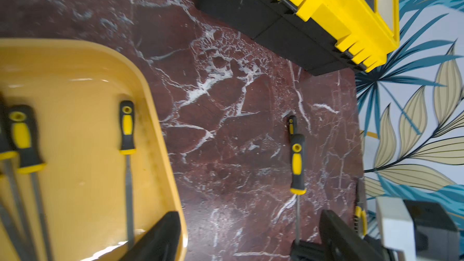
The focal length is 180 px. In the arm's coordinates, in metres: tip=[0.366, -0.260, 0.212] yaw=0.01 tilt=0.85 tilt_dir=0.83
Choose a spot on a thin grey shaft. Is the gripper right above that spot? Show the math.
Thin grey shaft: pixel (49, 259)
Where the gripper would land: (165, 170)
Offset right in the picture ≈ -0.105 m
Offset up in the picture ≈ -0.072 m
Picture right, in the arm's axes = (cos(yaw), sin(yaw)) = (cos(0.01), sin(0.01)) = (1.000, 0.010)
Picture up, in the arm's axes = (-sin(yaw), cos(yaw)) = (-0.010, 1.000)
Move = offset right · picture right + offset up · picture up = -0.105 · (1.000, 0.010) + (-0.072) · (-0.010, 1.000) = (-0.104, -0.073) m
New position = tip + move = (0.366, -0.260) + (-0.104, -0.073) = (0.262, -0.333) m
Length of the move = √((-0.104)² + (-0.073)²) = 0.127 m
Lined up (within 0.02 m)? 0.127 ≥ 0.02, so no
